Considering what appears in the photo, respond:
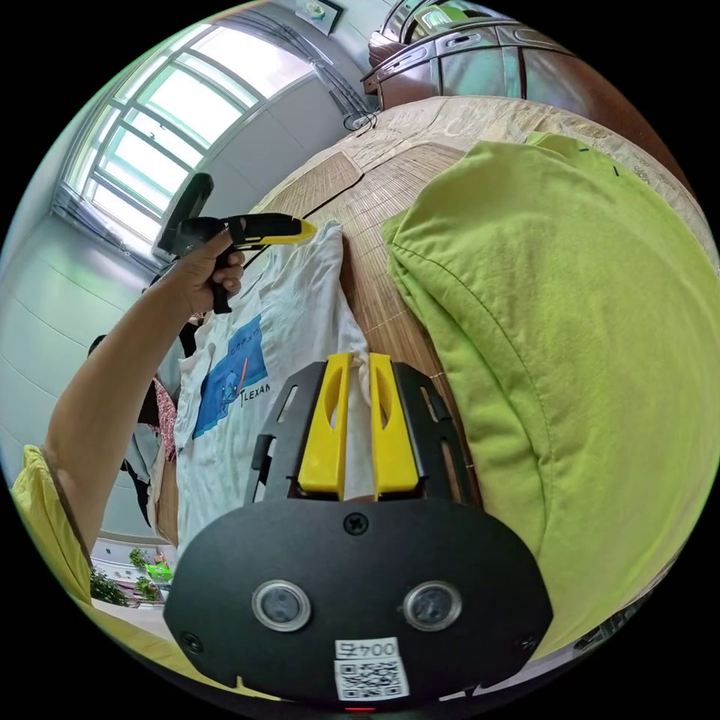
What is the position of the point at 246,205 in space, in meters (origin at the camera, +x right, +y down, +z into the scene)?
(-1.060, -1.490, 1.459)

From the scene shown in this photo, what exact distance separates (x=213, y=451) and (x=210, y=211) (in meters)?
2.21

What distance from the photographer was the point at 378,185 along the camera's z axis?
33.4cm

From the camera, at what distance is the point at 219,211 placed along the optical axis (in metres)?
1.38

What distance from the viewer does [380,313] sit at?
0.696 ft

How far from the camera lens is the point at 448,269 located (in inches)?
5.01

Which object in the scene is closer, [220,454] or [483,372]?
[483,372]

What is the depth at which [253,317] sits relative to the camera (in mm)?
364

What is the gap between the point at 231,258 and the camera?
0.644ft

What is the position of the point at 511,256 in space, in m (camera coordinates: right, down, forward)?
(0.108, -0.076, 0.112)

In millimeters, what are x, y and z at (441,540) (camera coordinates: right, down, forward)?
(21, 45, 39)

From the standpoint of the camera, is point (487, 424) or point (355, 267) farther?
point (355, 267)

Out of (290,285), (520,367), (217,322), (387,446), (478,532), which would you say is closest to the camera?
(478,532)

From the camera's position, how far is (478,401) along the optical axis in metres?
0.11

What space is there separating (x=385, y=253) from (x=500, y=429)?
0.766 ft

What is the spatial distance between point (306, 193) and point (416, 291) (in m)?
0.70

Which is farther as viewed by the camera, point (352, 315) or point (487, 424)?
point (352, 315)

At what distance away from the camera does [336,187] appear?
1.430 ft

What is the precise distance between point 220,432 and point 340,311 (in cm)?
27.7

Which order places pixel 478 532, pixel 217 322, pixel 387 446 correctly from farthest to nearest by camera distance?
pixel 217 322
pixel 387 446
pixel 478 532

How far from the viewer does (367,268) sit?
25.0cm

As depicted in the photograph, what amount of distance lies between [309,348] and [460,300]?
178 millimetres

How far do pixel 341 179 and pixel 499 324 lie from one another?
621 millimetres
